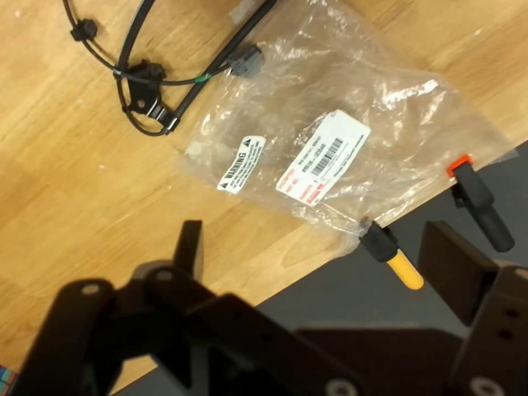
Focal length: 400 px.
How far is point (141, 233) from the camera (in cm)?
48.1
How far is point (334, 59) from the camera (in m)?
0.383
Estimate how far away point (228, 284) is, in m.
0.528
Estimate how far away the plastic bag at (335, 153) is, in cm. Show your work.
Real span: about 19.5 cm
Edges: (291, 212), (404, 62)
Span in pixels = sqrt((404 - 291)^2 + (212 - 62)^2) = 188 px
Depth = focal length * real span / span in pixels = 400 * 19.5 / 188 = 41.5 cm
